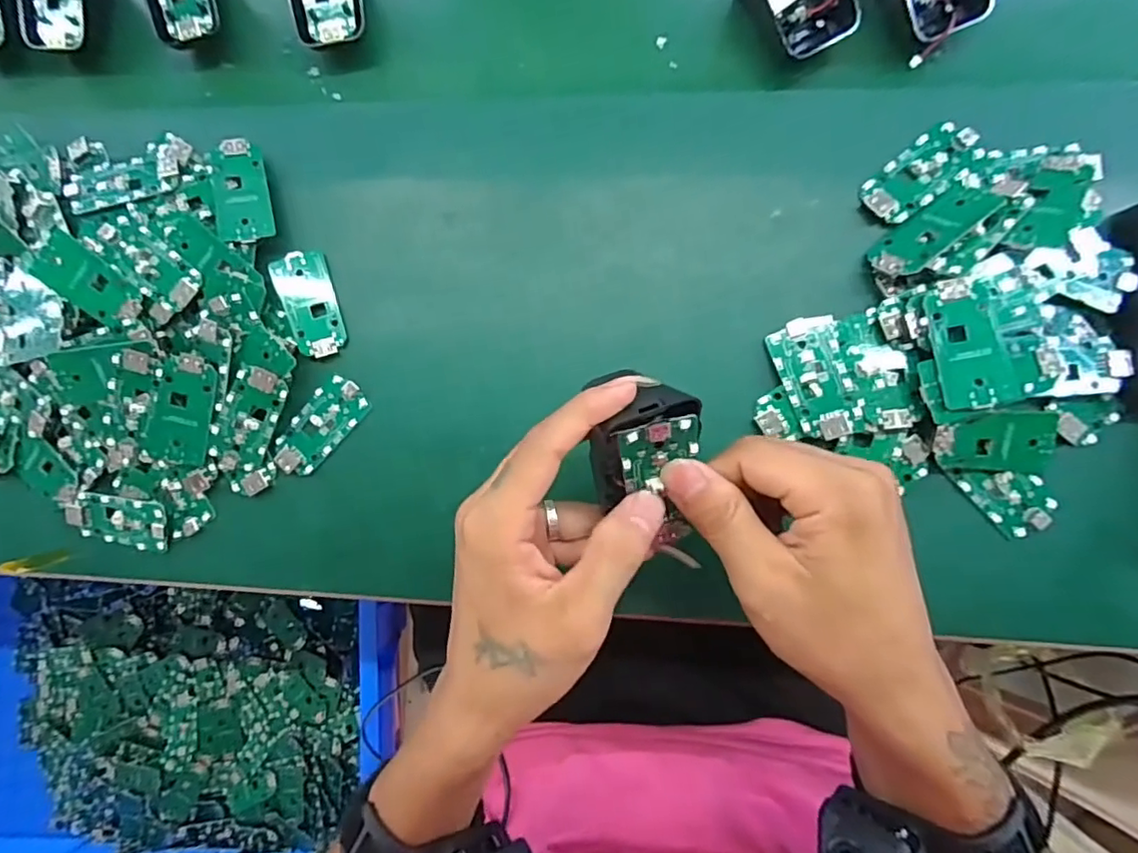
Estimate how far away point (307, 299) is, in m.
0.348
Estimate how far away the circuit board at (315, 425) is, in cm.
34.8
